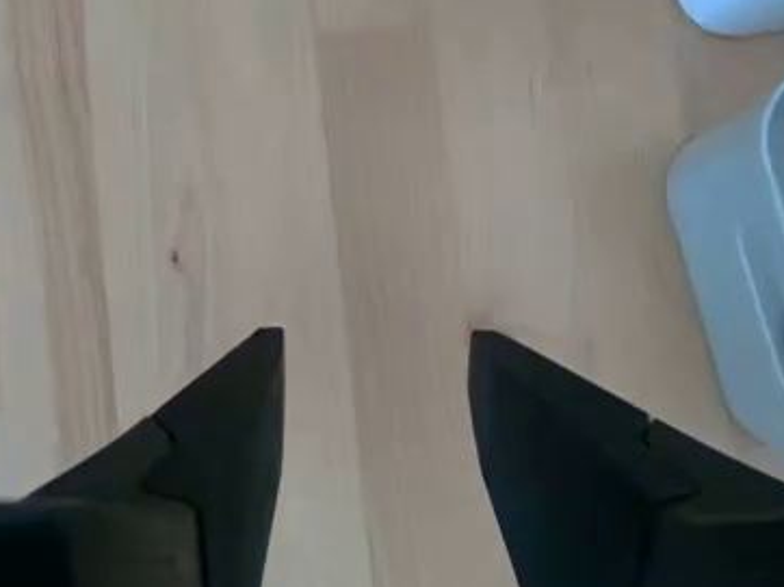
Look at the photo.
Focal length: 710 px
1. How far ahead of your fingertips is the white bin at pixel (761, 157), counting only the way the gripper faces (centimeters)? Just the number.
9.9
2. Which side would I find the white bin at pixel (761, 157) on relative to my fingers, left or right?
right
